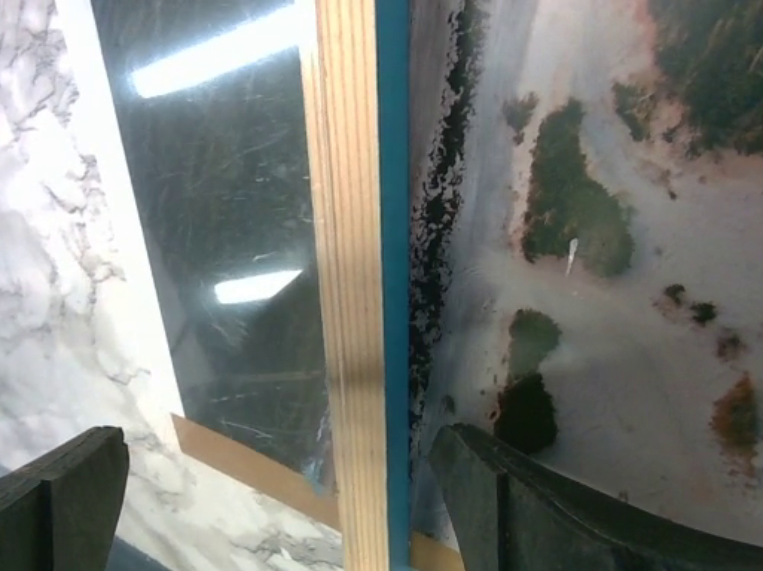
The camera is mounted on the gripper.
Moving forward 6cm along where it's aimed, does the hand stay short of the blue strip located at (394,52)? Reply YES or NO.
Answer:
NO
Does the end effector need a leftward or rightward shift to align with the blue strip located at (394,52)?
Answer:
Right
